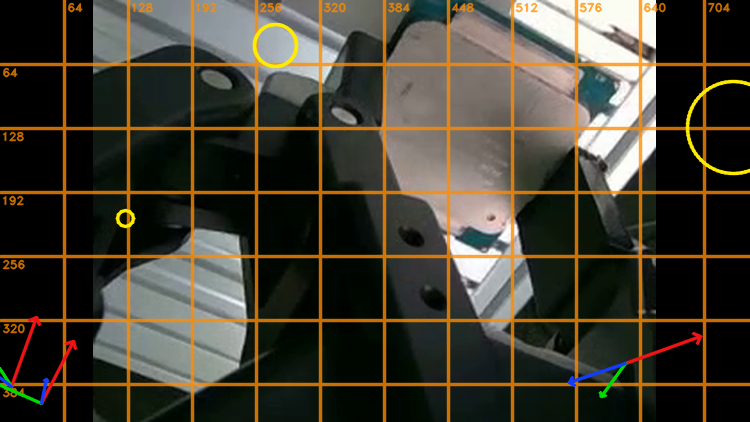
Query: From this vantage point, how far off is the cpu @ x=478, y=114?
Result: 5.7 inches
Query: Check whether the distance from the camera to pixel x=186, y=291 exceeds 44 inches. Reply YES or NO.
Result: NO
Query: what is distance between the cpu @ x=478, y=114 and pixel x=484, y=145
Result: 0.3 inches
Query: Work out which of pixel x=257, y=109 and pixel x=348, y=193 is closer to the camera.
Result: Pixel x=348, y=193
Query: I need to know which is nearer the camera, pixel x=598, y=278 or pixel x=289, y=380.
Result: Pixel x=289, y=380
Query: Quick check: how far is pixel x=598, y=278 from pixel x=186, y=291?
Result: 17.3 inches
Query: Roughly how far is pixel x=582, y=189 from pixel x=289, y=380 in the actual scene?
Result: 3.4 inches
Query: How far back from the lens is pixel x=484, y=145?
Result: 5.9 inches
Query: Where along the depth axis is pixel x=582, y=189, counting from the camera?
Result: 5.6 inches
